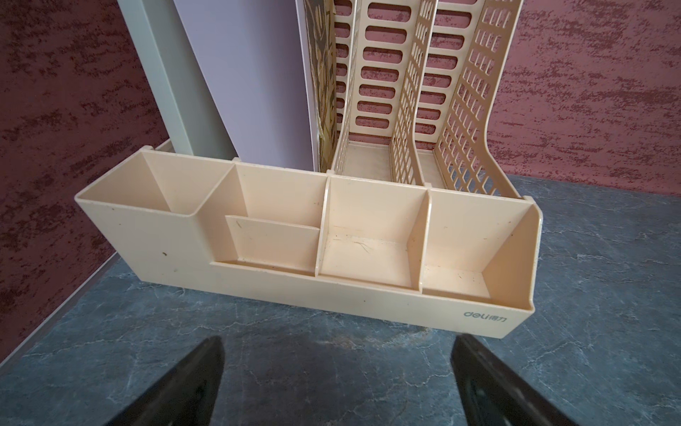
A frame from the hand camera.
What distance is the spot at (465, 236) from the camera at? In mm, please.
213 millimeters
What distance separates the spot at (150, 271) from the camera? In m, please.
0.202 meters
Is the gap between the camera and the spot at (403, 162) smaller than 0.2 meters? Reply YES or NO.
NO
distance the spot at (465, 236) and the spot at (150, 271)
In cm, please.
27.5 centimeters
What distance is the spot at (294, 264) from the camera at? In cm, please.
21.9 centimeters
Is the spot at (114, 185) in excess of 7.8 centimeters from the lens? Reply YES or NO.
YES
